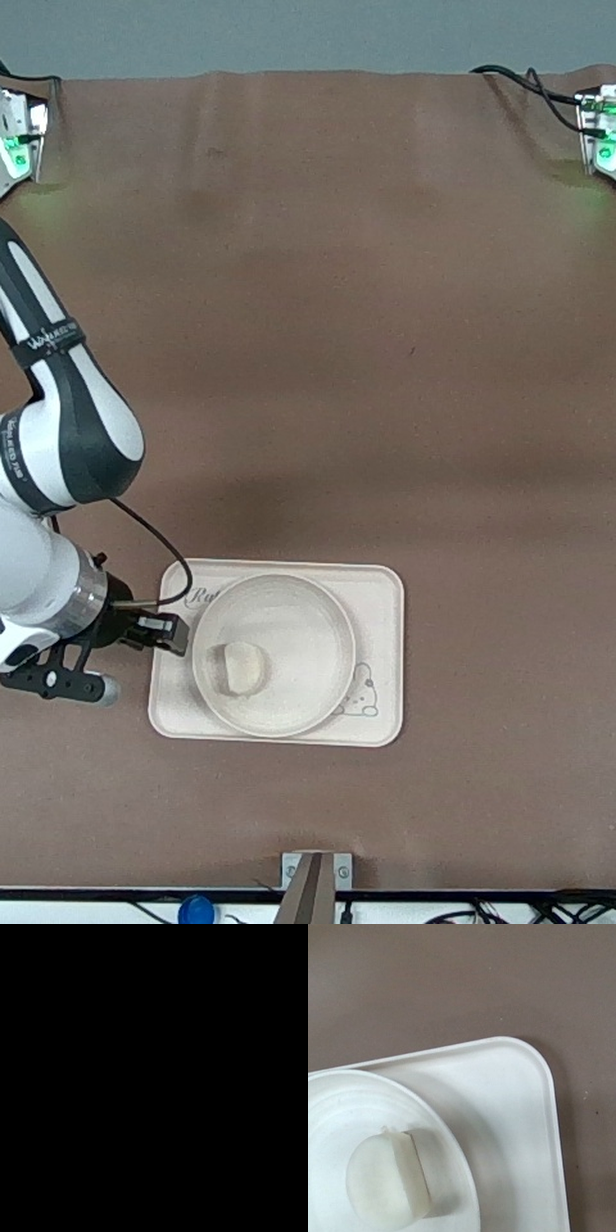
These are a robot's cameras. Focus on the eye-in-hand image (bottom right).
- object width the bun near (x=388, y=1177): 50mm
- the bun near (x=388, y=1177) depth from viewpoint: 242mm
